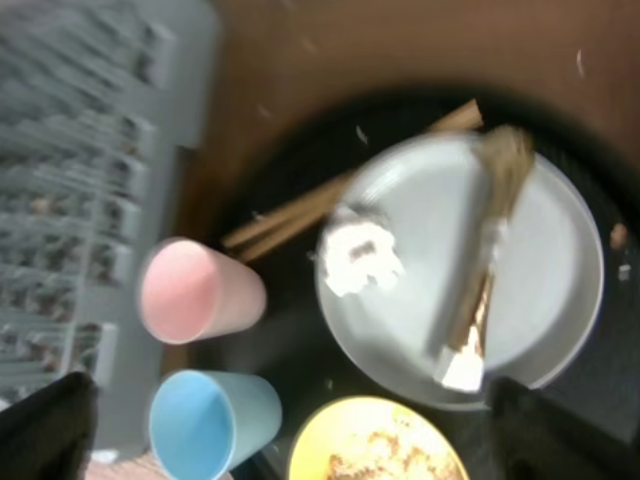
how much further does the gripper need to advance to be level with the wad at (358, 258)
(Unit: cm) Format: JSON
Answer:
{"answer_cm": 24}
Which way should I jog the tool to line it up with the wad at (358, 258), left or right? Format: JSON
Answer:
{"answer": "right"}
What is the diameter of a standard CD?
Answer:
12 centimetres
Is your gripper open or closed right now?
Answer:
My gripper is open, with its dark fingers far apart at the bottom corners of the view.
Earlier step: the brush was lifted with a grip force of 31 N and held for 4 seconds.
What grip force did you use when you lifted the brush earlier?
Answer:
I used a grip force of 31 N to lift the brush.
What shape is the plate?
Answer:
Round
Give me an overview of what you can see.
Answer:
A grey plate holding a brush and a crumpled white wad sits on a black surface, with wooden sticks partly behind it. Near it are a pink cup, a blue cup and a yellow container with brownish bits inside. A grey plastic rack or crate with slots is on the left, and small scraps are scattered around on the brown surface.
